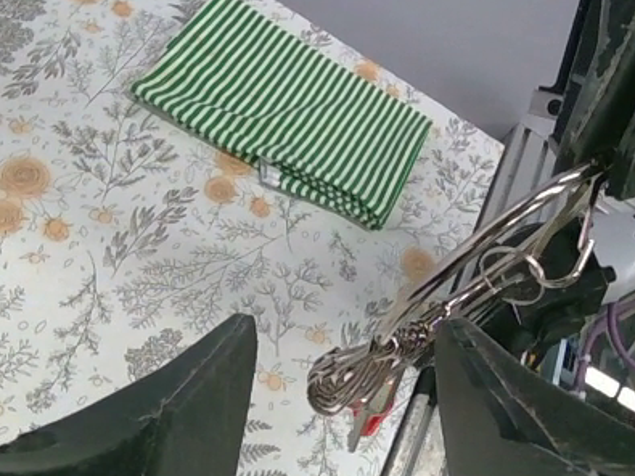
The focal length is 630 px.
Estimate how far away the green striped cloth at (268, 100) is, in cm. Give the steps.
True span ≈ 26.7 cm
Endpoints: (173, 39), (402, 186)
Apparent span = sqrt((402 - 173)^2 + (186 - 39)^2) = 272 px
Depth = focal length * true span / apparent span = 630 * 26.7 / 272 = 61.8 cm
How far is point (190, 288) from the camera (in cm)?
50.6
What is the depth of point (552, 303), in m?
0.478
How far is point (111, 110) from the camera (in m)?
0.566
